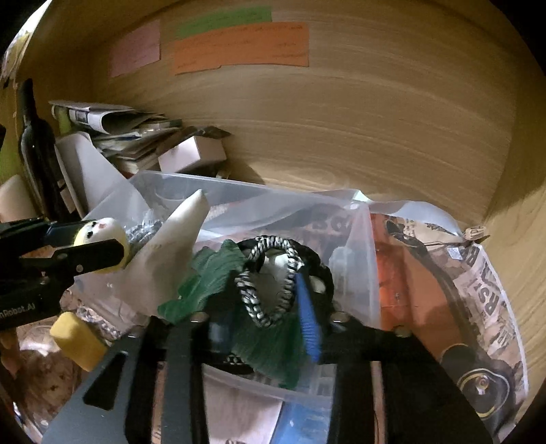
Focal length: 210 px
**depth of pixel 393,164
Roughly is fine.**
23 cm

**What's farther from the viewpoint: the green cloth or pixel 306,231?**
pixel 306,231

